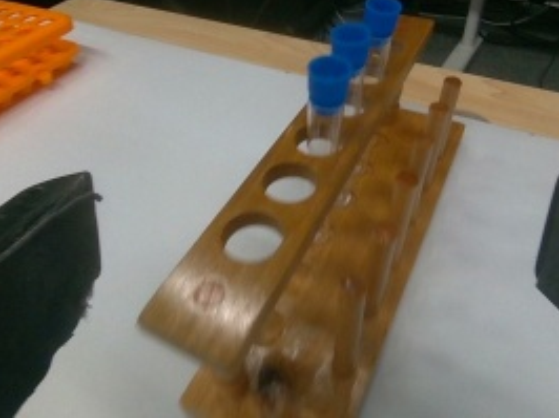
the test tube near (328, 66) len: 4 cm
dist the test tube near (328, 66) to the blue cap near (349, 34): 3 cm
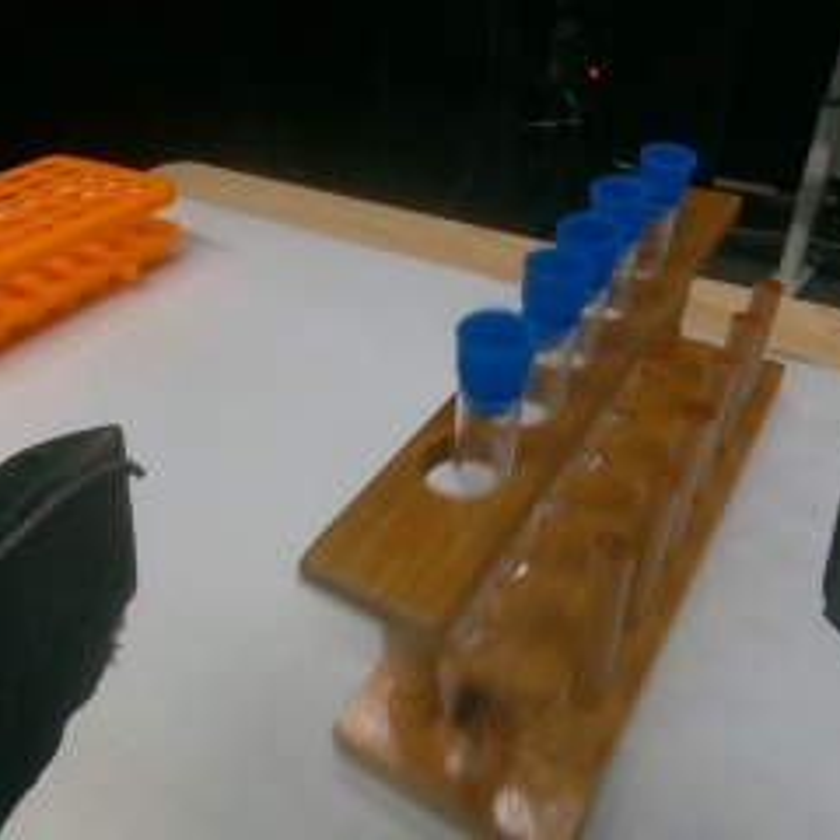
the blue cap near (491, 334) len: 2 cm
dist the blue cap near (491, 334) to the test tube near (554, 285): 2 cm
